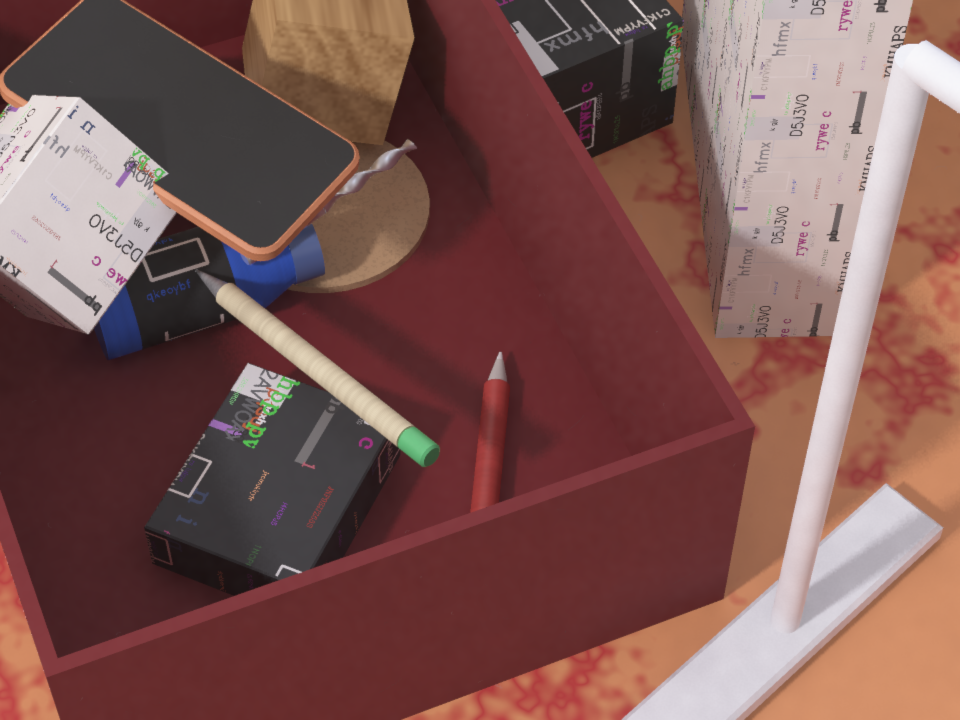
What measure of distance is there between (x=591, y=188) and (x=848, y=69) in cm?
10.8

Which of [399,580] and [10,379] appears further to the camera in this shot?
[10,379]

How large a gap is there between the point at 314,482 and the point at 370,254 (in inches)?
5.60

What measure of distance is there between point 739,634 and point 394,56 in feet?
0.982

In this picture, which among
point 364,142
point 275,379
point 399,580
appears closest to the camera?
point 399,580

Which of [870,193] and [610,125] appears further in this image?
[610,125]

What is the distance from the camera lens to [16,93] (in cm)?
87.1

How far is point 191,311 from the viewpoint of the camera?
899 mm

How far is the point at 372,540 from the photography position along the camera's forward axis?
0.863 meters

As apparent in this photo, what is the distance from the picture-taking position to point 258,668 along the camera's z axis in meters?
0.744

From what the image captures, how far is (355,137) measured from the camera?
3.172ft

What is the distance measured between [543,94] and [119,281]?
0.186 m

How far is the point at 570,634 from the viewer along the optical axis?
820mm

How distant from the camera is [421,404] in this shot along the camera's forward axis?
35.61 inches

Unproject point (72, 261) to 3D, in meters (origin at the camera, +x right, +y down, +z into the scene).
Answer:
(-0.161, -0.039, 0.839)

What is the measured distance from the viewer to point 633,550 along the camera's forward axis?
0.789m

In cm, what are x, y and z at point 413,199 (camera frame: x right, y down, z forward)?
(-3.0, -7.3, 96.9)
